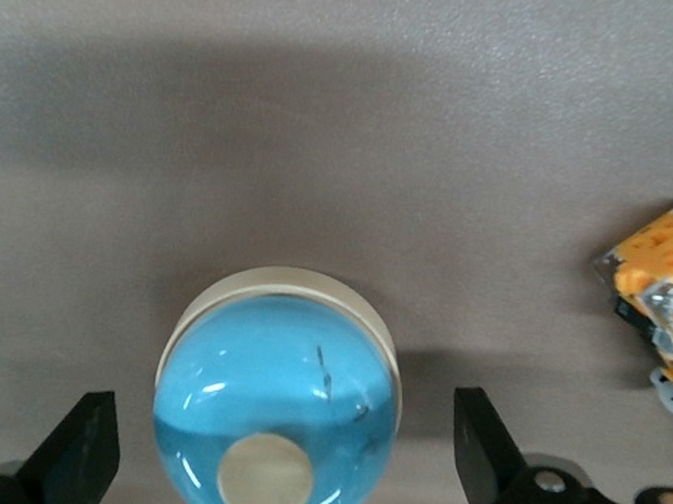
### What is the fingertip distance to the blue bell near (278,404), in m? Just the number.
0.046

